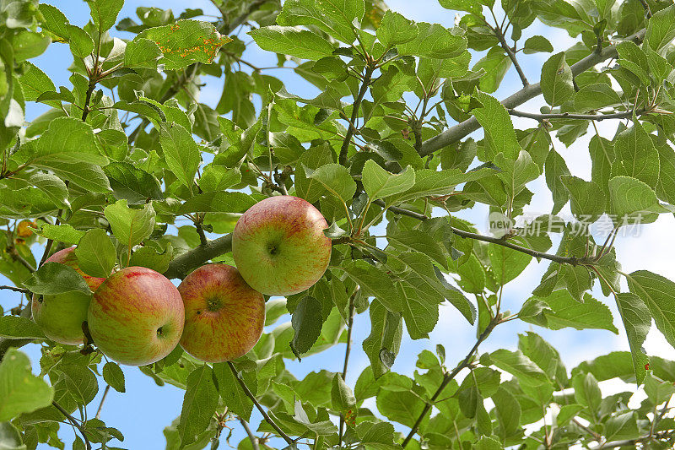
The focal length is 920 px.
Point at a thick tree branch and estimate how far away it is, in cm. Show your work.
Location: (519, 98)
Opposite edges: (419, 152), (645, 30)
Apparent size = √((645 - 419)² + (152 - 30)²) = 257 px
Physical size ≈ 21.6 cm
Distance = focal length × physical size / apparent size = 920 × 21.6 / 257 = 77.3 cm
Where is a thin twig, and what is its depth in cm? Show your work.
Location: (489, 239)
Opposite edges: (373, 202), (582, 262)
Apparent size = √((582 - 373)² + (262 - 202)²) = 217 px
Physical size ≈ 15.5 cm
Distance = focal length × physical size / apparent size = 920 × 15.5 / 217 = 65.7 cm
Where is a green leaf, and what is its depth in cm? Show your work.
Location: (567, 312)
Opposite edges: (521, 308), (611, 317)
Apparent size = √((611 - 521)² + (317 - 308)²) = 90 px
Physical size ≈ 8.0 cm
Distance = focal length × physical size / apparent size = 920 × 8.0 / 90 = 81.8 cm
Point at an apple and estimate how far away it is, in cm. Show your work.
Location: (281, 246)
Opposite edges: (268, 295), (294, 197)
Apparent size = √((294 - 268)² + (295 - 197)²) = 101 px
Physical size ≈ 6.7 cm
Distance = focal length × physical size / apparent size = 920 × 6.7 / 101 = 61.0 cm
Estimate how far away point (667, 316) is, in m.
0.66
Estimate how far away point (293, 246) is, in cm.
59.7
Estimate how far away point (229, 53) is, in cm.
104.0
